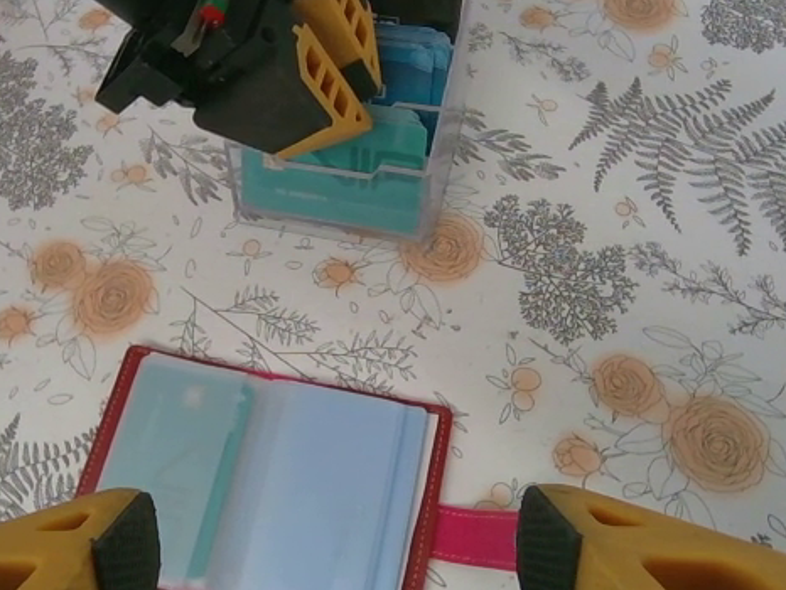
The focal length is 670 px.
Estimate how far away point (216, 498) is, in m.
0.288
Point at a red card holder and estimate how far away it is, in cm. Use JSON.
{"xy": [430, 514], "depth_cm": 27.4}
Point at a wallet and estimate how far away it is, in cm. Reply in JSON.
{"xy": [296, 489], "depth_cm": 28.4}
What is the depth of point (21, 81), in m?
0.432
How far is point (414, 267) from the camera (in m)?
0.331
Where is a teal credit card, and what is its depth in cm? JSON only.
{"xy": [368, 179], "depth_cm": 31.7}
